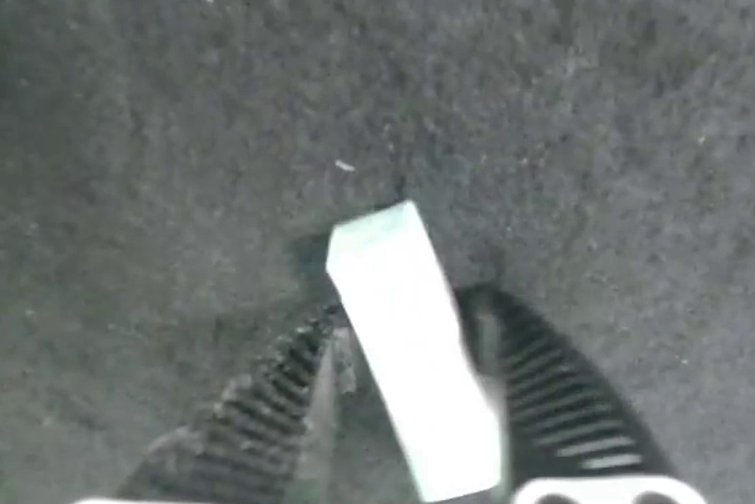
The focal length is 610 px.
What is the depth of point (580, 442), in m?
0.09
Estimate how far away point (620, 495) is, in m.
0.08
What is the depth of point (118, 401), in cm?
13.0
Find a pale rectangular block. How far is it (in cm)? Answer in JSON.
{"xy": [408, 349], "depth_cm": 11.0}
